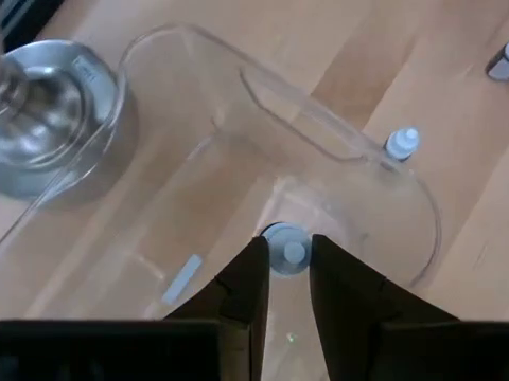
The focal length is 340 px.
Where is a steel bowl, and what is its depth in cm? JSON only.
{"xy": [38, 111], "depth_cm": 23.4}
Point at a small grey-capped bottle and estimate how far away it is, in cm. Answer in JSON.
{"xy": [286, 251], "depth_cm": 10.2}
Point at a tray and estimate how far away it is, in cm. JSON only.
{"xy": [343, 138], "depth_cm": 26.4}
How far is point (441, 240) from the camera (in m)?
0.240
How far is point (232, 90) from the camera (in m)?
0.282
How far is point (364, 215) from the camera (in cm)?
24.9
